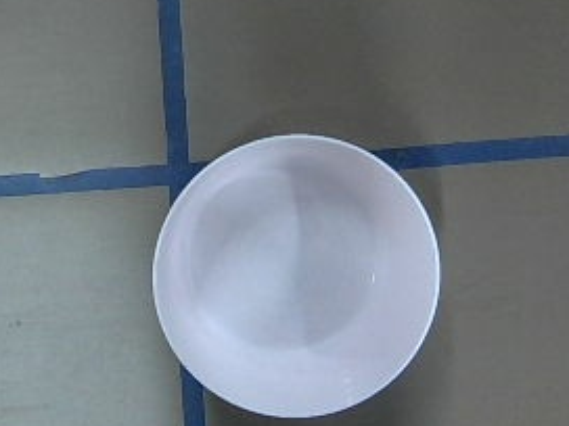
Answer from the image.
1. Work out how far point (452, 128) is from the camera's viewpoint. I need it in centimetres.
Roughly 45.6 cm.
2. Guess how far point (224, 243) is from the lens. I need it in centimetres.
Roughly 44.8 cm.
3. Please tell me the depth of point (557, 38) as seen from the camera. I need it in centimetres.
Roughly 45.6 cm.
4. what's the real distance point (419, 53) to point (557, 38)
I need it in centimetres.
Roughly 6.3 cm.
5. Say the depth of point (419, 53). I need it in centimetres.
Roughly 44.9 cm.
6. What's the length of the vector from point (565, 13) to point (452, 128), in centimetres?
Roughly 7.2 cm.
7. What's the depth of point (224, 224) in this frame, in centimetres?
Roughly 44.7 cm.
